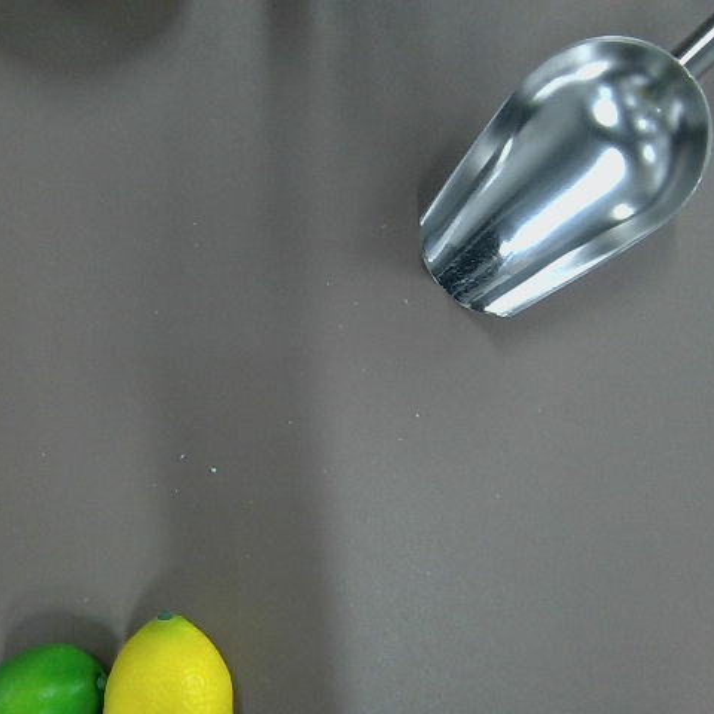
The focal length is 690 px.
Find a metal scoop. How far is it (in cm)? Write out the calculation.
Pixel: (564, 179)
Opposite edges: (537, 68), (679, 210)
Apparent size = √((679 − 537)² + (210 − 68)²) = 201 px
Real size ≈ 9.7 cm
Distance from the camera = focal length × real size / apparent size = 690 × 9.7 / 201 = 33.3 cm
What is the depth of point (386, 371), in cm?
37.6
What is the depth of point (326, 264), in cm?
37.8
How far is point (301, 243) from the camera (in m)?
0.379
